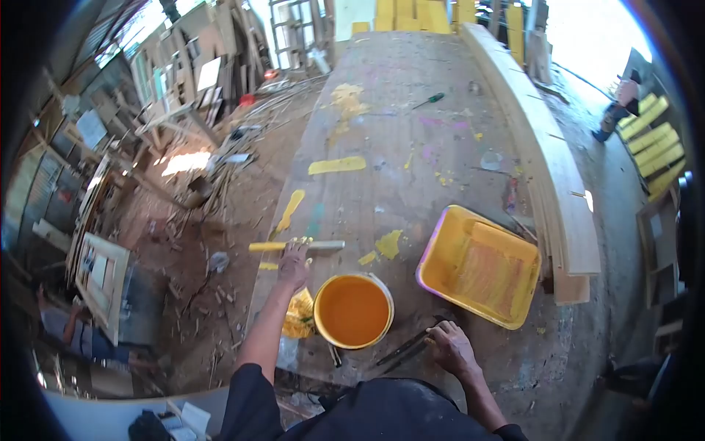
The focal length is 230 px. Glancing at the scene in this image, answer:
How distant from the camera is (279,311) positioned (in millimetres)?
473

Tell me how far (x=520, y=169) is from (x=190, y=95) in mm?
4258

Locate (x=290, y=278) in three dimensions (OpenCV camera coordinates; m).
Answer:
(-0.150, 0.125, 0.559)

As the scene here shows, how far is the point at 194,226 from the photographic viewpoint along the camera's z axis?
6.293 feet

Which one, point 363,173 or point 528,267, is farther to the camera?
point 363,173

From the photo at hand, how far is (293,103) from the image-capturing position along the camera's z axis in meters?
2.262

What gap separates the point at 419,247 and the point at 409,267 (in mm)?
72

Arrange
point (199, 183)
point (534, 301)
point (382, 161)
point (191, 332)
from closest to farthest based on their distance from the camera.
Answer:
1. point (534, 301)
2. point (382, 161)
3. point (191, 332)
4. point (199, 183)

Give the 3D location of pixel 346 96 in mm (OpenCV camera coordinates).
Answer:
(-16, -705, 1047)

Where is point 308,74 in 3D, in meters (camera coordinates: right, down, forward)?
(-0.558, -2.121, 2.529)

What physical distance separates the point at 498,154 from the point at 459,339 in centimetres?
77.0

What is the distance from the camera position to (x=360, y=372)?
579 millimetres

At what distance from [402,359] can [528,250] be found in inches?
20.52

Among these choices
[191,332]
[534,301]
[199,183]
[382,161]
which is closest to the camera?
[534,301]

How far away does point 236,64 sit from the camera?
91.70 inches

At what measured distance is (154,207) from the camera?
7.291 ft

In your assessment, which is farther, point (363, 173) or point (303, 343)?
point (363, 173)

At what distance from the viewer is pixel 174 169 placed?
243.7 cm

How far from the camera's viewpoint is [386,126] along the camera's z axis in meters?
0.931

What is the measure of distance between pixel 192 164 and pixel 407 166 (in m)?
2.764

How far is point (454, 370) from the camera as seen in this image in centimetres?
37.7

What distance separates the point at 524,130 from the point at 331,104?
949mm
